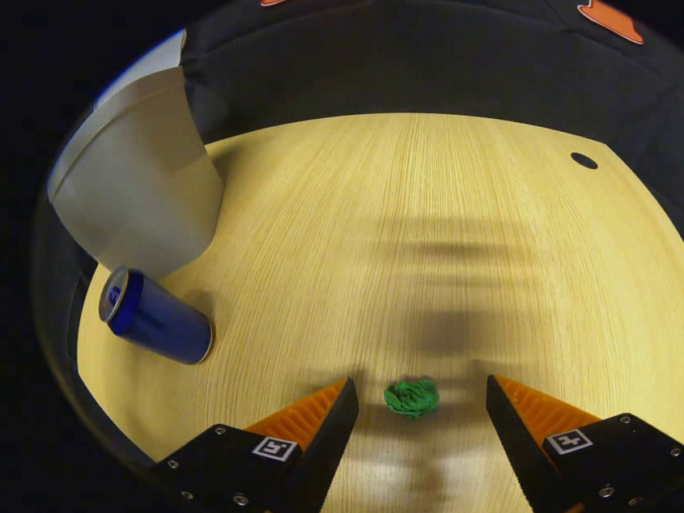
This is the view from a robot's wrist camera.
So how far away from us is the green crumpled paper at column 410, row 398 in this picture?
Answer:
0.152 metres.
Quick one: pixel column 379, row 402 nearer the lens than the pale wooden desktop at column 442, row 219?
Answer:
Yes.
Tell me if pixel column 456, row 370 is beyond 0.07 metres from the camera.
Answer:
Yes.
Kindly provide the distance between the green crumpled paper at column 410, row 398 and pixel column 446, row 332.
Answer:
0.065 metres.
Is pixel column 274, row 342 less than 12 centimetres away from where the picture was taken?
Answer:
No.
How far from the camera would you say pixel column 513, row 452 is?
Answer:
0.062 metres.
